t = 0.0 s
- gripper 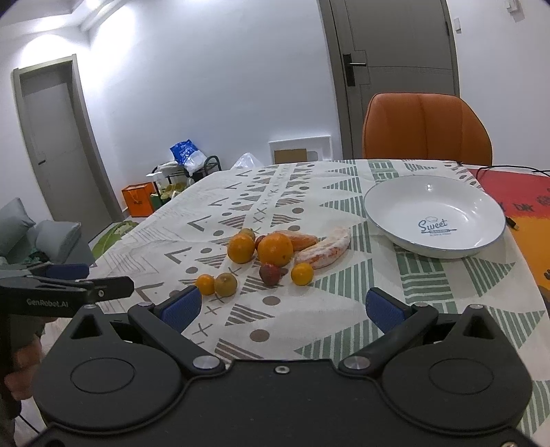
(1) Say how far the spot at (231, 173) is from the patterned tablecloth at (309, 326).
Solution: My estimate is 55.1 centimetres.
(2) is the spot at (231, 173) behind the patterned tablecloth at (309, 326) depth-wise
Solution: yes
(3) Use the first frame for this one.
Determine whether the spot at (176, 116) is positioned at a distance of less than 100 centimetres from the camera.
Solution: no
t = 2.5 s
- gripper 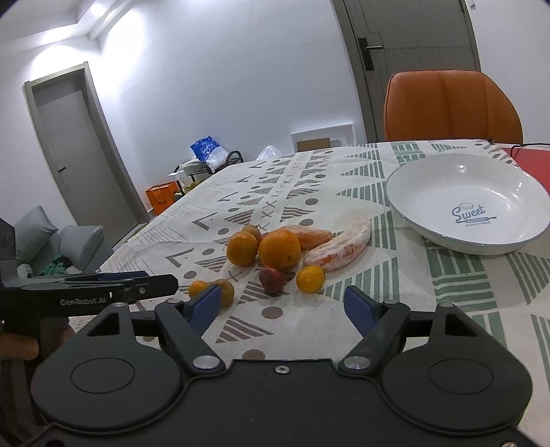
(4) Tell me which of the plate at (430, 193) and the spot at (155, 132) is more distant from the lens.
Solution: The spot at (155, 132) sits farther back.
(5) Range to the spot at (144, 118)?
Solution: It's about 214.8 centimetres away.
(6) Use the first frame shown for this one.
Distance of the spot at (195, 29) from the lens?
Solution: Maybe 149.7 centimetres.
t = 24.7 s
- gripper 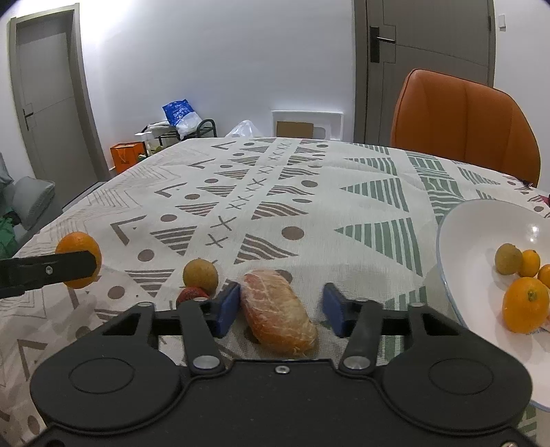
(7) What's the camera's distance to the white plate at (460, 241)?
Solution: Depth: 16.5 centimetres.
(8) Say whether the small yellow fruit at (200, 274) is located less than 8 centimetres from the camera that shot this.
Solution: no
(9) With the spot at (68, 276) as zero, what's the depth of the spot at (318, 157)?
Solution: 23.3 centimetres, approximately.
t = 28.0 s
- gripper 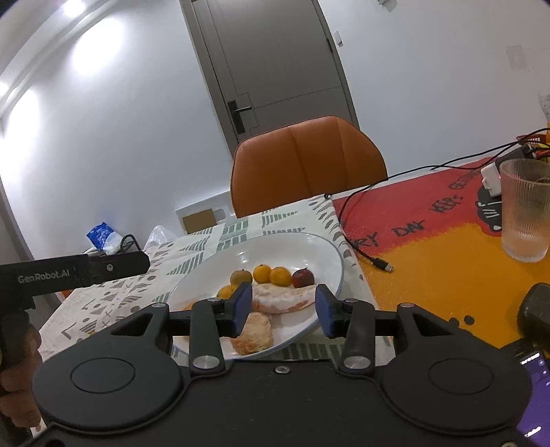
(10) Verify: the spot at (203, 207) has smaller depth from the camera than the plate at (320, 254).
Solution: no
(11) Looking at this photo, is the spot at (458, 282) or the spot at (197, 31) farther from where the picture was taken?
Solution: My answer is the spot at (197, 31).
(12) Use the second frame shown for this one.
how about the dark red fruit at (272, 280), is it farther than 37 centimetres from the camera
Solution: no
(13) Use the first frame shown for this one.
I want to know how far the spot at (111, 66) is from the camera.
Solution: 177.1 centimetres or so.
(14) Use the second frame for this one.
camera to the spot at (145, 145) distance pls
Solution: Approximately 233.6 centimetres.
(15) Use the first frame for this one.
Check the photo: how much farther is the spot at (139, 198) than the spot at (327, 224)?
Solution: Something like 196.1 centimetres.
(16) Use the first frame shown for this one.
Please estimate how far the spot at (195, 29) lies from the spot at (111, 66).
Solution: Estimated: 107.8 centimetres.
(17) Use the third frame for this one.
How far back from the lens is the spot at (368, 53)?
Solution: Looks like 119.6 centimetres.
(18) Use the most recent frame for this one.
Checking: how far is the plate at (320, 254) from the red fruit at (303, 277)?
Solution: It comes to 3.5 centimetres.
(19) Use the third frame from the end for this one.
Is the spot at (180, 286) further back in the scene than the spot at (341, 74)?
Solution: no
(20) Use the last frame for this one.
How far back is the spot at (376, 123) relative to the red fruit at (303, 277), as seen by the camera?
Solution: Estimated 105.8 centimetres.
